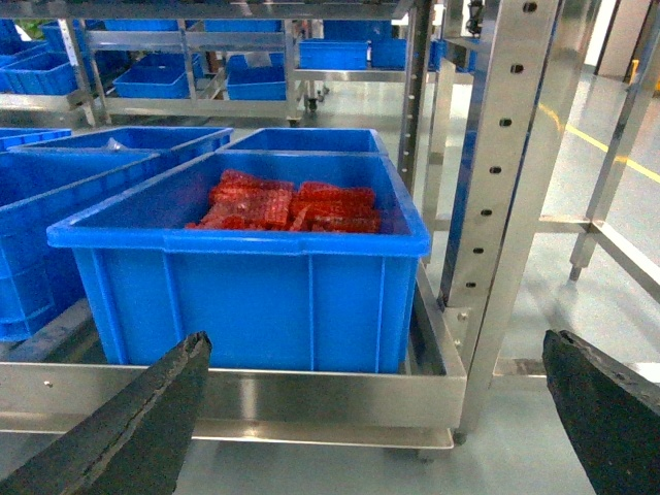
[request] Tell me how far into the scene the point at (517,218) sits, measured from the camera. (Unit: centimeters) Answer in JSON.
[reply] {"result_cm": 50.1}
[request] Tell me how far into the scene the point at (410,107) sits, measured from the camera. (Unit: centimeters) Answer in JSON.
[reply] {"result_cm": 103.0}
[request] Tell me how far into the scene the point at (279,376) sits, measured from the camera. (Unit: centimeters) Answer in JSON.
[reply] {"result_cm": 41.9}
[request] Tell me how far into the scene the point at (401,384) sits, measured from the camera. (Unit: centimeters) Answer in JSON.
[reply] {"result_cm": 41.6}
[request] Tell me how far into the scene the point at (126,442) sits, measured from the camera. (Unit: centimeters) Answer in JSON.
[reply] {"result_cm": 6.6}
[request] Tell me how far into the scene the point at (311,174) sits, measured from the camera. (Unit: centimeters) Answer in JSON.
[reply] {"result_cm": 81.6}
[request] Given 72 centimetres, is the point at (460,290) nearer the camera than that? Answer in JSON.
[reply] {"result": true}
